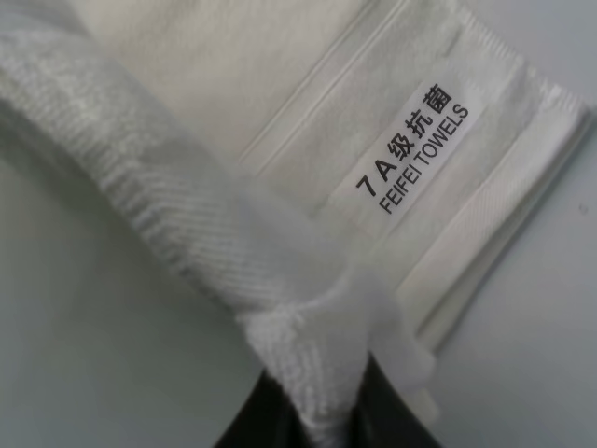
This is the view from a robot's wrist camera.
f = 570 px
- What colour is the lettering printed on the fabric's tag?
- The lettering is black.
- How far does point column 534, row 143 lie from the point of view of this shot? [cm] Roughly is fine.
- 26 cm
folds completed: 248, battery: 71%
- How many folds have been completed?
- 248 folds
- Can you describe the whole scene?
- White or cream fabric with a printed tag lies on a plain grey surface. A blurry white stretch of cloth runs across the foreground down to dark gripper tips at the bottom edge.
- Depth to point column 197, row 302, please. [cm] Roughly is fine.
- 25 cm
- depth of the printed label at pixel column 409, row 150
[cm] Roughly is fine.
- 25 cm
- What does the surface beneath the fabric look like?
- It is a plain, smooth-looking grey surface.
